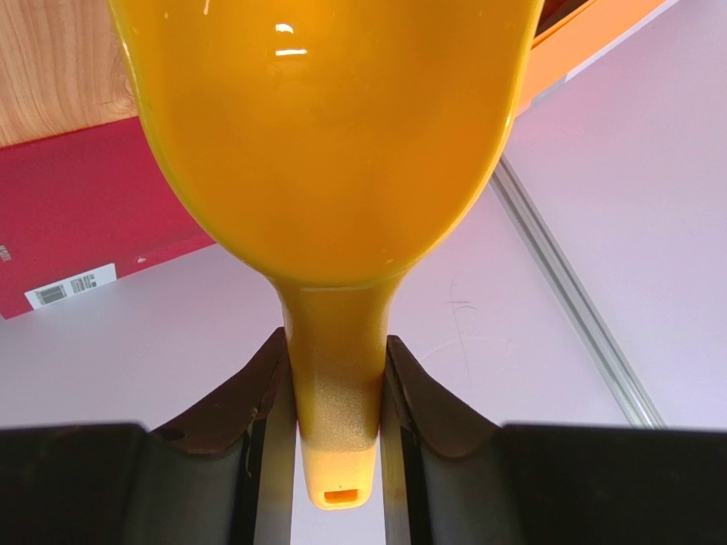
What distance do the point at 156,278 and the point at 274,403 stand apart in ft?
1.45

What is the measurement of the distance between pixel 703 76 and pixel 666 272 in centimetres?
24.4

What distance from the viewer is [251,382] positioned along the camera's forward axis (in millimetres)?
91

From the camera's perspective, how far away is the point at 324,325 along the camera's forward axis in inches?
3.93

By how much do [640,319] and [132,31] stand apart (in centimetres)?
77.7

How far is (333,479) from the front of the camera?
0.13 metres

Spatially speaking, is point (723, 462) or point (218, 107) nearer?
point (723, 462)

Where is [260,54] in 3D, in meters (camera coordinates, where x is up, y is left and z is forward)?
(0.034, 0.016, 0.075)

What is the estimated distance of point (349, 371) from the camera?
10.8 cm

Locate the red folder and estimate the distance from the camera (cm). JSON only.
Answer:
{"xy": [34, 216], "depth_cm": 28.9}

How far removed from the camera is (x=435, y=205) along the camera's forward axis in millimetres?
87

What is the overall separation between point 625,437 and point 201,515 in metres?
0.04

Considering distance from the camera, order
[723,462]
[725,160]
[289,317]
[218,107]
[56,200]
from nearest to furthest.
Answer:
[723,462], [218,107], [289,317], [56,200], [725,160]

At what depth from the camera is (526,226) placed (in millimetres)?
755

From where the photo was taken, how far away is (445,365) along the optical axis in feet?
2.04

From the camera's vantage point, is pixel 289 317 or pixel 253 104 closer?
pixel 253 104

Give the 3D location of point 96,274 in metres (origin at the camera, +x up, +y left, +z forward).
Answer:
(-0.002, 0.238, 0.422)

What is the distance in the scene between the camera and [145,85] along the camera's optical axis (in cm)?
7.4
